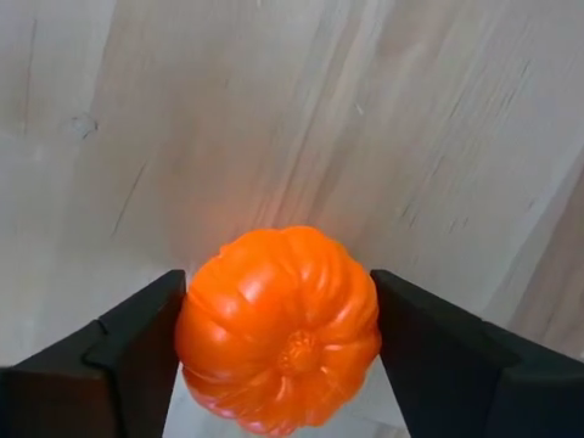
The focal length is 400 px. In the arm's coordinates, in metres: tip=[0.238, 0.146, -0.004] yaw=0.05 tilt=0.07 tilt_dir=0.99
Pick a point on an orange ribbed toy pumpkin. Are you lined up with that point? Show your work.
Orange ribbed toy pumpkin: pixel (279, 336)
Where the gripper would land: (284, 290)
Offset right in the image ≈ -0.003 m
Offset up in the image ≈ -0.002 m
Image right, in the arm's axes = (cos(yaw), sin(yaw)) = (cos(0.05), sin(0.05)) = (0.999, 0.050)
Image up, in the arm's axes = (-sin(yaw), cos(yaw)) = (-0.050, 0.999)
Move = offset right * image right + offset up * image up = -0.003 * (0.999, 0.050) + (-0.002) * (-0.050, 0.999) = (-0.003, -0.002) m
New position = tip + move = (0.238, 0.146) + (-0.003, -0.002) = (0.235, 0.144) m
Length of the move = sqrt((-0.003)^2 + (-0.002)^2) = 0.004 m
Lined up (within 0.02 m)? 0.004 < 0.02, so yes
